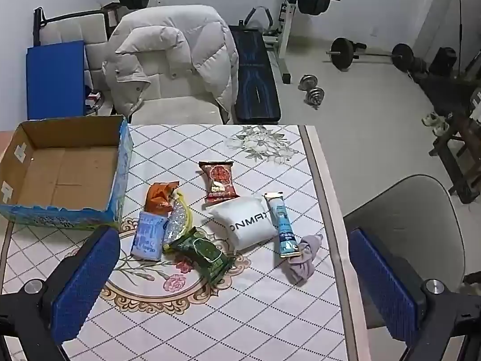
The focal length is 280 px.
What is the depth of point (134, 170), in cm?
66.2
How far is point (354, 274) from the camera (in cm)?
53.4
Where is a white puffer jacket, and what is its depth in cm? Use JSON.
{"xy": [192, 35], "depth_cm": 107.3}
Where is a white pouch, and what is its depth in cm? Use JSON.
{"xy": [244, 216], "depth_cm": 55.2}
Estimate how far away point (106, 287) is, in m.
0.478
